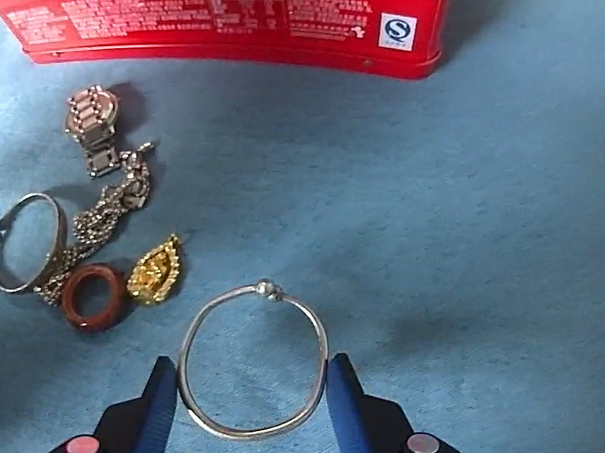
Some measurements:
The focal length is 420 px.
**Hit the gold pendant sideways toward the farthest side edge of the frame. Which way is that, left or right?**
Right

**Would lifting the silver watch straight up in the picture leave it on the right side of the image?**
No

